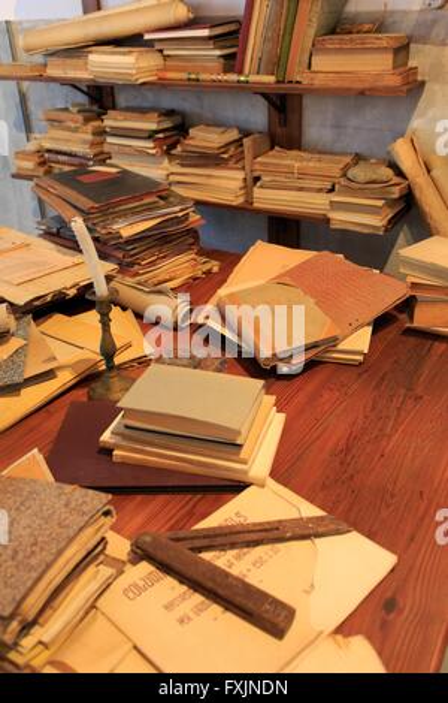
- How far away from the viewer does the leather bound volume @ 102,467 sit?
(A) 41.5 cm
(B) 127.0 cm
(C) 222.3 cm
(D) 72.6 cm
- B
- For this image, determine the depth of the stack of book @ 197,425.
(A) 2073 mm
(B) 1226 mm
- B
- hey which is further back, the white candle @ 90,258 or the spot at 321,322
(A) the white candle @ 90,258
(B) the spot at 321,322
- B
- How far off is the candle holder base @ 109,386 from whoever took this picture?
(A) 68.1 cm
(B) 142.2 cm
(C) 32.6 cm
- B
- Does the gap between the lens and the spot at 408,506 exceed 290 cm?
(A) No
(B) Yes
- A
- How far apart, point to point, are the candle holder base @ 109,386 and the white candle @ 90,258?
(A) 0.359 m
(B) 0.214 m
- B
